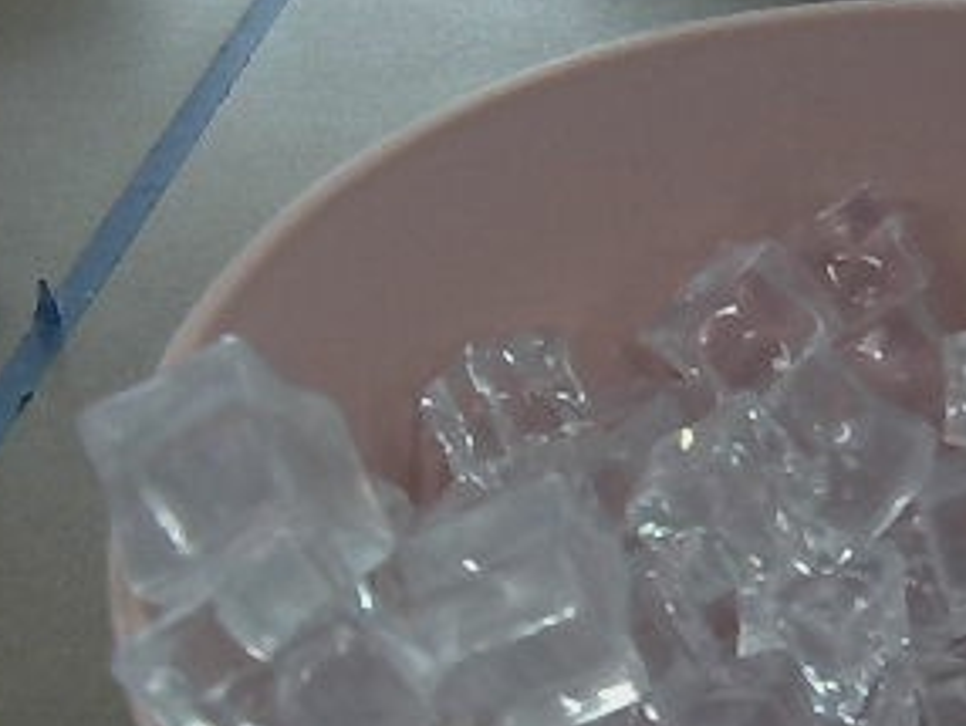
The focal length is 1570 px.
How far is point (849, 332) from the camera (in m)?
0.25
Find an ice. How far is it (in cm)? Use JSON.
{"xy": [214, 454], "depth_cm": 15.8}
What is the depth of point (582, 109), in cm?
23.7
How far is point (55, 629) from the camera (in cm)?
28.9
